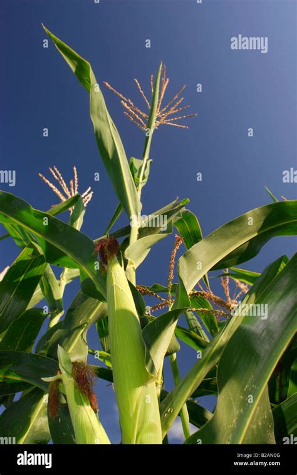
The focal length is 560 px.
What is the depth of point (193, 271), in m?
1.016
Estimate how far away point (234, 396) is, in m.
0.914
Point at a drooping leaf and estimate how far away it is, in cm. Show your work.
Location: (103, 131)
Endpoints: (43, 26), (137, 214)
Size in pixels = sqrt((137 - 43)**2 + (214 - 26)**2) = 210 px
True size ~ 40.7 cm
Distance = focal length * true size / size in pixels = 560 * 40.7 / 210 = 108.5 cm
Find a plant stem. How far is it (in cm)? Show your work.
Location: (184, 406)
Endpoints: (172, 354), (187, 437)
Size in pixels = sqrt((187 - 172)**2 + (437 - 354)**2) = 84 px
True size ~ 16.6 cm
Distance = focal length * true size / size in pixels = 560 * 16.6 / 84 = 110.7 cm
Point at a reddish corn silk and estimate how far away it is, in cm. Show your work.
Location: (53, 398)
Endpoints: (52, 419), (58, 371)
Size in pixels = sqrt((58 - 52)**2 + (419 - 371)**2) = 48 px
True size ~ 8.4 cm
Distance = focal length * true size / size in pixels = 560 * 8.4 / 48 = 98.0 cm
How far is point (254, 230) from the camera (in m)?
1.113
